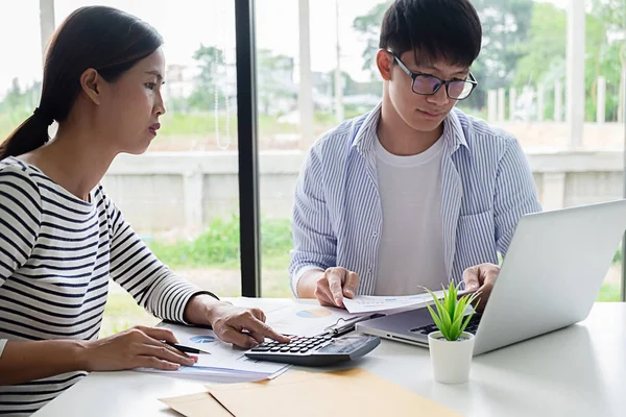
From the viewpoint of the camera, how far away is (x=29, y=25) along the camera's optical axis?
8.41ft

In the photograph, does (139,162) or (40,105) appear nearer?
(40,105)

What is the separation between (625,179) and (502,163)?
0.75 m

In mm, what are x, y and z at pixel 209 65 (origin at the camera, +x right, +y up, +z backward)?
(-356, 492, -2494)

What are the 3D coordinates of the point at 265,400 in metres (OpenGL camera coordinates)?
(-0.07, -0.28, -1.06)

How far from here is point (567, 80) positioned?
7.96 feet

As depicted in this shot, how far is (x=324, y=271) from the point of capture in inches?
67.9

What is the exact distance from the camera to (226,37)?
97.0 inches

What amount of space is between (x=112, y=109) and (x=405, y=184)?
811 millimetres

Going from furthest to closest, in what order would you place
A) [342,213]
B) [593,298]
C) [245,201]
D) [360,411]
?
1. [245,201]
2. [342,213]
3. [593,298]
4. [360,411]

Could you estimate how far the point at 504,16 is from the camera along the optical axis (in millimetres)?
2389

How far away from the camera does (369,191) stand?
1.97m

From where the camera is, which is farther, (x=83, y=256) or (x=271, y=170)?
(x=271, y=170)

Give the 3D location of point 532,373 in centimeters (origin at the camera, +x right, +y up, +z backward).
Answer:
(36, -27, -119)

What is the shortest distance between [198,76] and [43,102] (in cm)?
100

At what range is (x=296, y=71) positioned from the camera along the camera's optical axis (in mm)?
2477

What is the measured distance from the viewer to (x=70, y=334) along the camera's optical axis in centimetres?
148

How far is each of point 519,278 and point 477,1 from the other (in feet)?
4.69

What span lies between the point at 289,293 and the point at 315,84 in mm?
734

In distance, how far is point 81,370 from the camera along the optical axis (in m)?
1.24

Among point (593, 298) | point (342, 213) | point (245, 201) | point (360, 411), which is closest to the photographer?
point (360, 411)

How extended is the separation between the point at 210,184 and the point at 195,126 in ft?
0.68

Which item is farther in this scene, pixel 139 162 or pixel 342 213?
pixel 139 162
